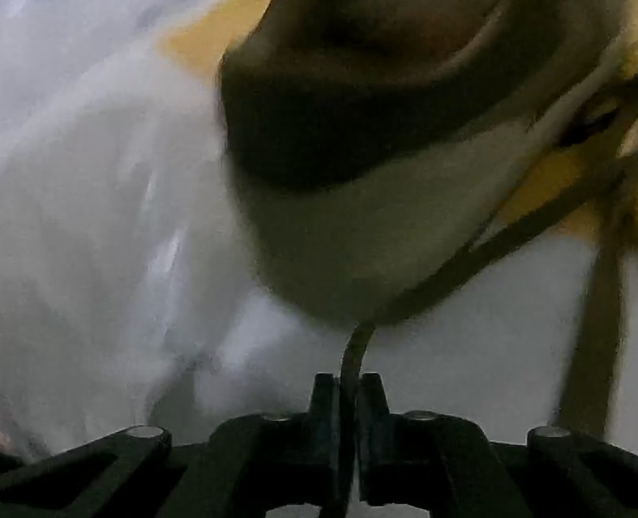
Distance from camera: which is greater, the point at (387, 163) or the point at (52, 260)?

point at (52, 260)

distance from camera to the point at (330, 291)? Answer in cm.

18.9

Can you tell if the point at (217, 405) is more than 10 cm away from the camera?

Yes

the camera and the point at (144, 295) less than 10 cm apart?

No

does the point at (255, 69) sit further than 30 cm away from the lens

No

